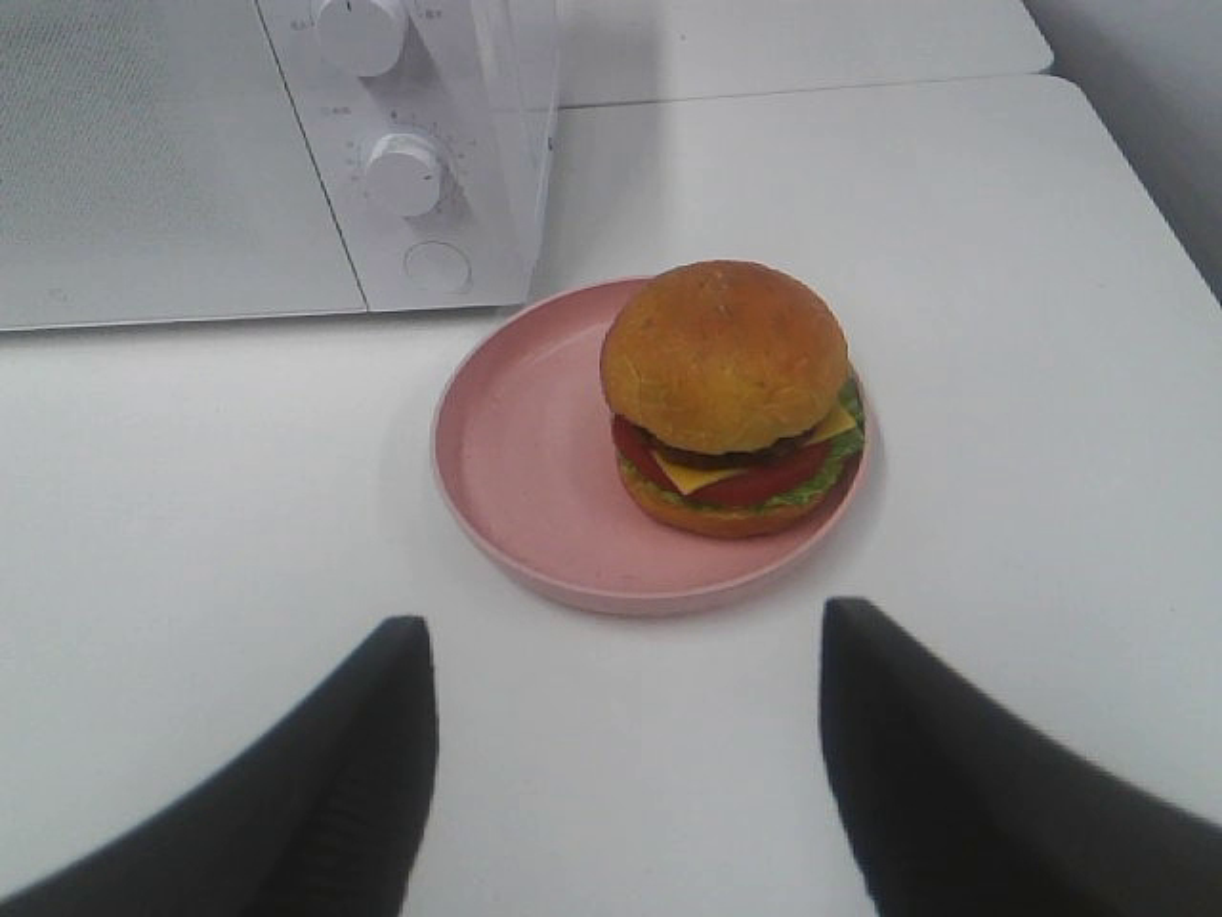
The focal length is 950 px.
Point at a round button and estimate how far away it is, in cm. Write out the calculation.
Position in the image: (440, 268)
Edge pixels: (405, 267), (468, 267)
Span in the image = 468 - 405 = 63 px
Actual span ≈ 3.4 cm
Depth = focal length * actual span / span in the image = 950 * 3.4 / 63 = 51.3 cm
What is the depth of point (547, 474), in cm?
45.8
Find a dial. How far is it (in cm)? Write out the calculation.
Position in the image: (363, 33)
Edge pixels: (317, 38), (403, 38)
Span in the image = 403 - 317 = 86 px
Actual span ≈ 3.6 cm
Depth = focal length * actual span / span in the image = 950 * 3.6 / 86 = 39.8 cm
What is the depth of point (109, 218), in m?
0.50
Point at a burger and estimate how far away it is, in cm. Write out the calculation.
Position in the image: (732, 396)
Edge pixels: (705, 263), (758, 533)
Span in the image = sqrt((758 - 705)^2 + (533 - 263)^2) = 275 px
Actual span ≈ 11.6 cm
Depth = focal length * actual span / span in the image = 950 * 11.6 / 275 = 40.1 cm
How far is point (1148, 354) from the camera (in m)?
0.49
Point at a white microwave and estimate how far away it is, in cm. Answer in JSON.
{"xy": [218, 157], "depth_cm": 47.1}
